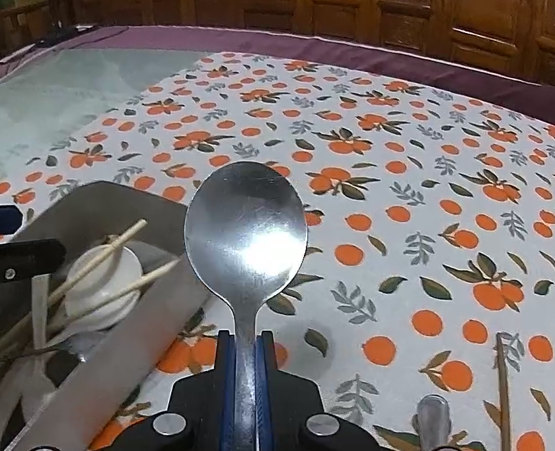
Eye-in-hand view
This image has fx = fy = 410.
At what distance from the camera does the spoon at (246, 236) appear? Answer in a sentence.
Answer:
The range from the camera to the spoon at (246, 236) is 0.135 metres.
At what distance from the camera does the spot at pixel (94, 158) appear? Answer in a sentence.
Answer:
The range from the camera to the spot at pixel (94, 158) is 0.411 metres.
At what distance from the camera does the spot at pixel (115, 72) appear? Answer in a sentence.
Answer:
The range from the camera to the spot at pixel (115, 72) is 0.658 metres.
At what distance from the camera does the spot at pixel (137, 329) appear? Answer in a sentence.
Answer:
The range from the camera to the spot at pixel (137, 329) is 0.198 metres.
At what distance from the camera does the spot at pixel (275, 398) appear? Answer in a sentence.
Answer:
The range from the camera to the spot at pixel (275, 398) is 0.089 metres.
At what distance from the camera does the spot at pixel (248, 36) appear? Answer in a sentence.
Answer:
The range from the camera to the spot at pixel (248, 36) is 1.184 metres.
